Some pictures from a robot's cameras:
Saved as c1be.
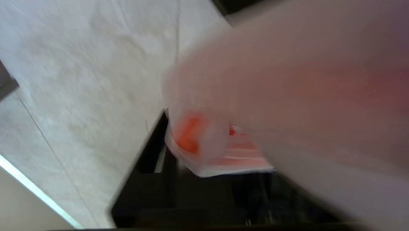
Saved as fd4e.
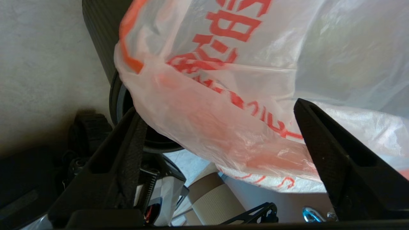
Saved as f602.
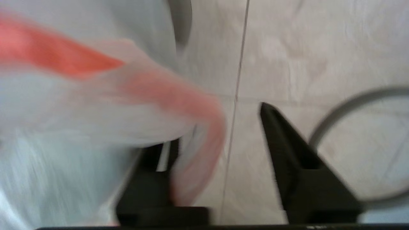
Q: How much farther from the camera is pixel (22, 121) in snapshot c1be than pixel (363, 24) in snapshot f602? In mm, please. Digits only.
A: 169
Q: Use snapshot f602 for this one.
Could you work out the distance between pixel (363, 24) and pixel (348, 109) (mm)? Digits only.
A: 126
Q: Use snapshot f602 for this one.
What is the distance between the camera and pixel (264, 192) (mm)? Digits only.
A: 421
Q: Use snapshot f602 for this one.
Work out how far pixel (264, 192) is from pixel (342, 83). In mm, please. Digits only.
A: 252
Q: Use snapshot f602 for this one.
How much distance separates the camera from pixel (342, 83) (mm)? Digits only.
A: 308
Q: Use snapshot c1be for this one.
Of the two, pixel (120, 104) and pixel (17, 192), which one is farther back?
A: pixel (17, 192)
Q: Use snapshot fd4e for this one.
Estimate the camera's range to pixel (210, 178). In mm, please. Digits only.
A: 1285
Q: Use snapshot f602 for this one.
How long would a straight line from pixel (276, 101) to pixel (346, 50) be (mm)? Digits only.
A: 118
